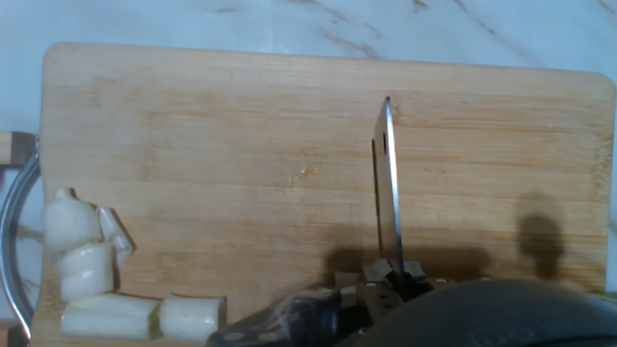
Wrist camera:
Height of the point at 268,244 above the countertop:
0.015m
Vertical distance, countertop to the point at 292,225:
0.016m
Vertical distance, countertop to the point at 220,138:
0.017m
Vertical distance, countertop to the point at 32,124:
0.000m
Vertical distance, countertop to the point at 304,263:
0.015m
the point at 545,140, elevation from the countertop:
0.017m
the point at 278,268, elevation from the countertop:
0.015m
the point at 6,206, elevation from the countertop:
0.000m
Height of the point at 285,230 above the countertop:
0.016m
